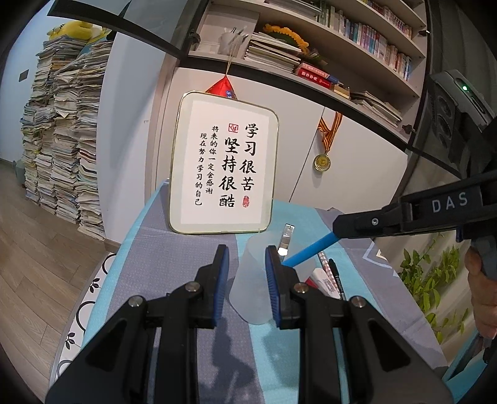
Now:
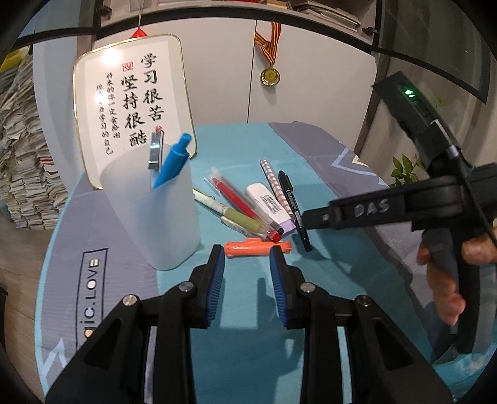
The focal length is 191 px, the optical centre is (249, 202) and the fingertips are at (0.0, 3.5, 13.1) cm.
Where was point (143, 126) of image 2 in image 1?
[234, 192]
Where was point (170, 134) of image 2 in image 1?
[254, 207]
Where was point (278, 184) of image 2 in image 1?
[330, 269]
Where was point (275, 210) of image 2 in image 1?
[332, 290]
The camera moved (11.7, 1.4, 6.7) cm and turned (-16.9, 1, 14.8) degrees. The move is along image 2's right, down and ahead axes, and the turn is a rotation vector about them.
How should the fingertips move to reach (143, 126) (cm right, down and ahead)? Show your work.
Same point in image 1: (234, 192)
Lens distortion: too large to triangulate
Depth: about 24.5 cm
Right of the camera: about -16.4 cm
Down from the camera: about -11.8 cm
From the fingertips = (right, down, depth) - fingertips = (-16.4, -11.8, 24.5) - (0.0, 3.5, 13.1) = (-16.4, -15.3, 11.4) cm
Between the fingers? no
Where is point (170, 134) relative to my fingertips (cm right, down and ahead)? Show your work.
Same point in image 1: (254, 207)
Lens distortion: too large to triangulate
Depth: about 27.3 cm
Right of the camera: about -12.6 cm
Down from the camera: about -10.9 cm
From the fingertips = (right, down, depth) - fingertips = (-12.6, -10.9, 27.3) - (0.0, 3.5, 13.1) = (-12.6, -14.4, 14.2) cm
Between the fingers? no
